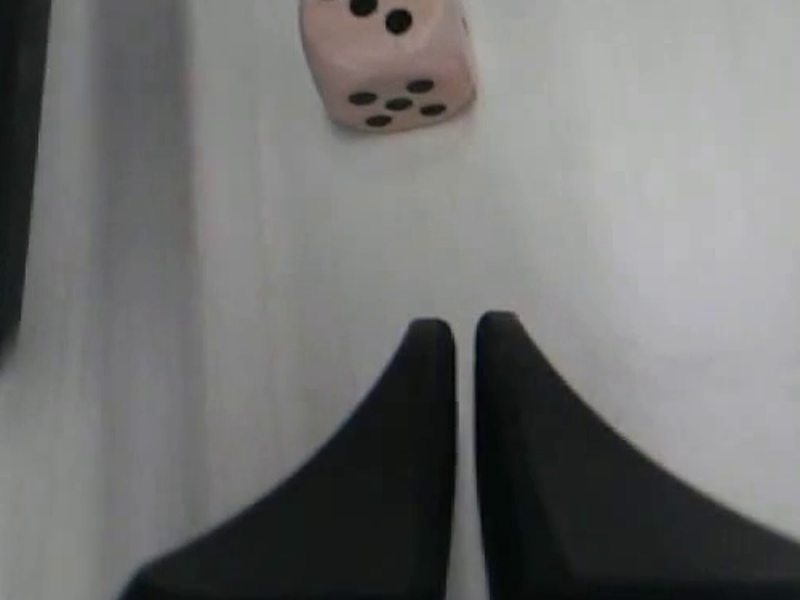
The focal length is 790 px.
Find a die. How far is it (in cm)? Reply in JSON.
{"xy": [381, 18], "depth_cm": 14.5}
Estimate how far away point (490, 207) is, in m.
0.16
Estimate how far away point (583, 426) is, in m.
0.08
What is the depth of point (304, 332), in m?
0.16
